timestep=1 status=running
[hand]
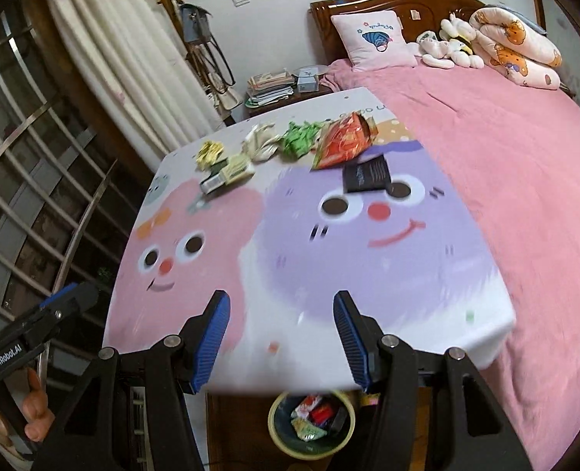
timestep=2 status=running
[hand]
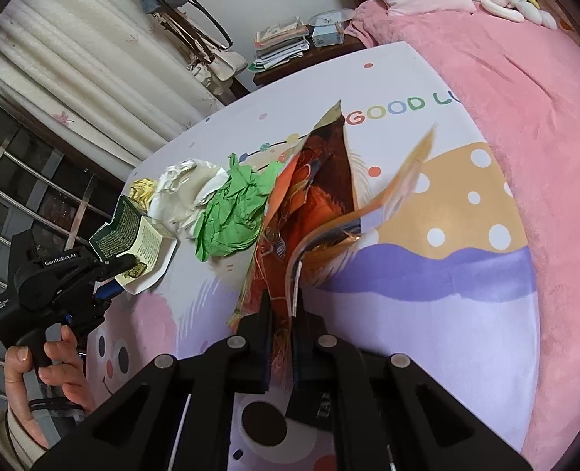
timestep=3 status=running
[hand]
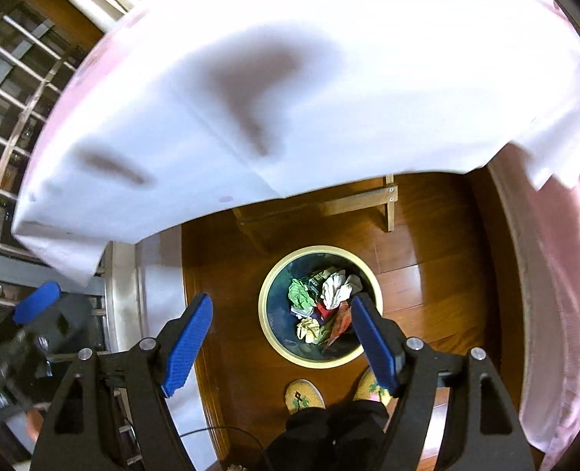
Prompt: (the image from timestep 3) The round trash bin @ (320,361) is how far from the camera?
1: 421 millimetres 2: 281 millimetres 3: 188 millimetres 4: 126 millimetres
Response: 1: 421 millimetres

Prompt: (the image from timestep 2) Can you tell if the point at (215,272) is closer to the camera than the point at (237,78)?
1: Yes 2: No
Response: 1: Yes

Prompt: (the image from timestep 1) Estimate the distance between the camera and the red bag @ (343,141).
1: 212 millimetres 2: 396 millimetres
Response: 2: 396 millimetres

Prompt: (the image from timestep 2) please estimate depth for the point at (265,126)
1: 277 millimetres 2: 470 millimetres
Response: 1: 277 millimetres

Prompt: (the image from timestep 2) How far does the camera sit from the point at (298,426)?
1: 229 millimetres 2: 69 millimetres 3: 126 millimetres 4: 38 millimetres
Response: 3: 126 millimetres

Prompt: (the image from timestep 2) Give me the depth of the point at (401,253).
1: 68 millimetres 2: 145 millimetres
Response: 2: 145 millimetres

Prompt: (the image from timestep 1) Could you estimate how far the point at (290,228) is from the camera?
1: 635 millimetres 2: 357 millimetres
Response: 2: 357 millimetres

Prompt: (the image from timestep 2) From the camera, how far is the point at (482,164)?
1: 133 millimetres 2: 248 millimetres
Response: 1: 133 millimetres

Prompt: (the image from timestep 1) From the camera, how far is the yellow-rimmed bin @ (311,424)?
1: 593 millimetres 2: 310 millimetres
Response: 1: 593 millimetres

